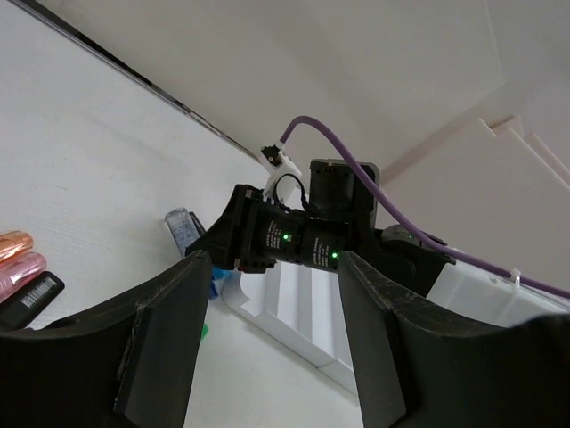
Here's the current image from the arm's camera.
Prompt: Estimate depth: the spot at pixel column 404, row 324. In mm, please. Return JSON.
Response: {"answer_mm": 71}

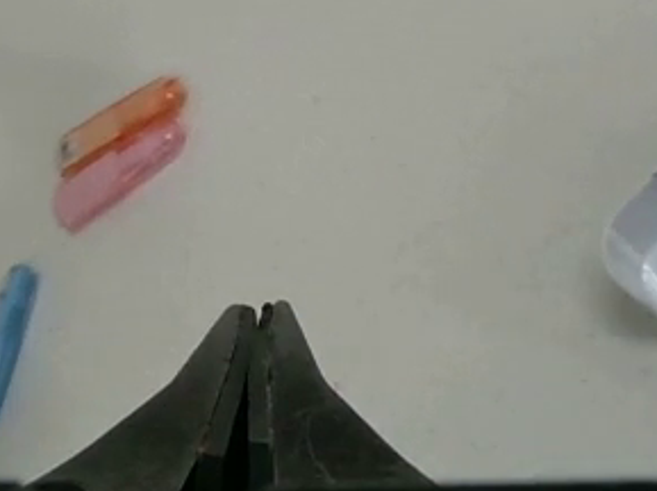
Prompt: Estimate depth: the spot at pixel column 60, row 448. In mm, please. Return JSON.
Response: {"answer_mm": 425}

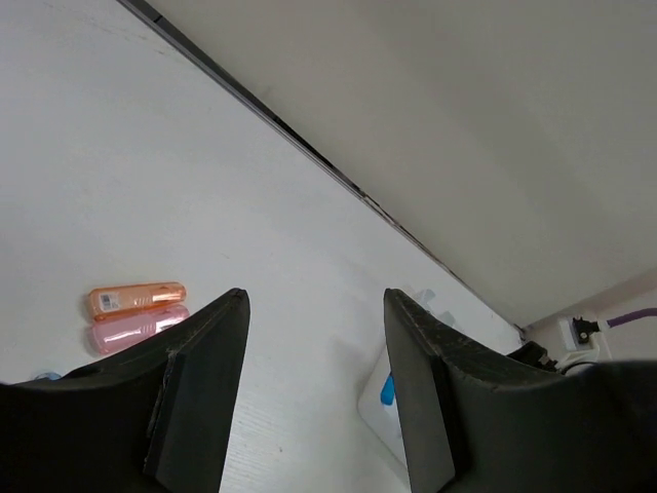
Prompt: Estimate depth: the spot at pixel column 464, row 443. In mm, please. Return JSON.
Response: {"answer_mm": 63}

